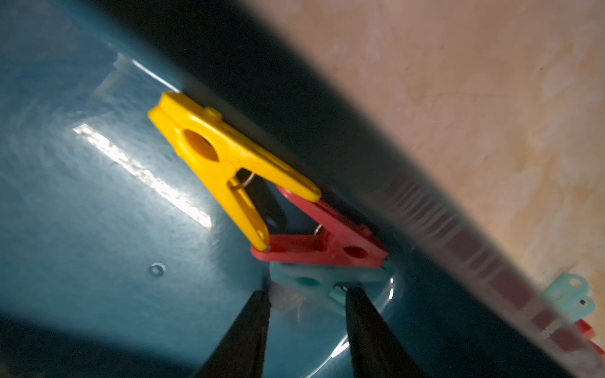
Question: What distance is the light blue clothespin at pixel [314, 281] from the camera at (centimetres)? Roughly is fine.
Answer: The distance between the lens and the light blue clothespin at pixel [314, 281] is 10 cm.

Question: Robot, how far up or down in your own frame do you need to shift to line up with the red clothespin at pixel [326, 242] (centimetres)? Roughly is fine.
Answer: The gripper's vertical error to the red clothespin at pixel [326, 242], expressed in its own frame, is 3 cm up.

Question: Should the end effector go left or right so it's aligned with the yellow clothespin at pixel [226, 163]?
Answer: Relative to the end effector, the yellow clothespin at pixel [226, 163] falls on the left.

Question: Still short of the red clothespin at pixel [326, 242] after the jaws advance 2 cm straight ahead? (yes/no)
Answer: no

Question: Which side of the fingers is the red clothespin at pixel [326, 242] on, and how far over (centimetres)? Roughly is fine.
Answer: Relative to the jaws, the side-to-side position of the red clothespin at pixel [326, 242] is 1 cm right.

